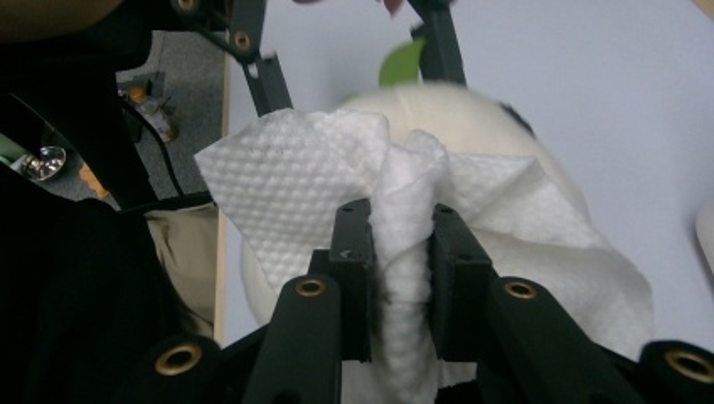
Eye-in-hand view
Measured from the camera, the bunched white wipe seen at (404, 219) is 9 cm away.
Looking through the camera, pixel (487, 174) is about 11 cm away.
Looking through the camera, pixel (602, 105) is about 33 cm away.
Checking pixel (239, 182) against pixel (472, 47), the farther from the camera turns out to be pixel (472, 47).
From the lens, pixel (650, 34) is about 38 cm away.
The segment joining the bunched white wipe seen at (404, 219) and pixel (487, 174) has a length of 4 cm.
